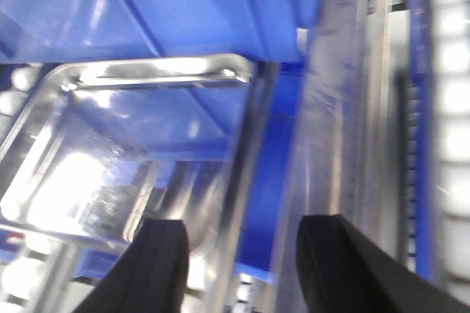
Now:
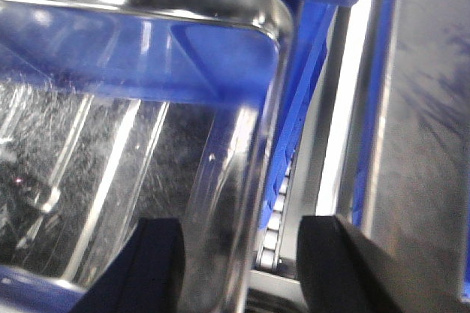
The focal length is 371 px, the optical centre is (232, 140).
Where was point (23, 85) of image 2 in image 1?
[105, 143]
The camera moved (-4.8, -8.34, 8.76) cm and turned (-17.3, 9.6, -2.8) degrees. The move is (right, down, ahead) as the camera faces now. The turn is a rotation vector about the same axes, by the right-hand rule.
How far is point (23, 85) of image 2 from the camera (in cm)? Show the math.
Same point in image 1: (105, 143)
Lens distortion: small
Without the rotation = (105, 143) rotated by (17.3, -9.6, 2.8) degrees = (25, 14)
Shift in y = 14 - 85 = -71 px
Pixels from centre = 14 - 140 = -126 px
Depth = (focal length × move down - pixels from centre × move ahead) / shift = (371 × (-8.34) - (-126) × 8.76) / (-71) = (-3094.14 - (-1103.76)) / (-71) = -1990.38 / (-71) = 28.0 cm
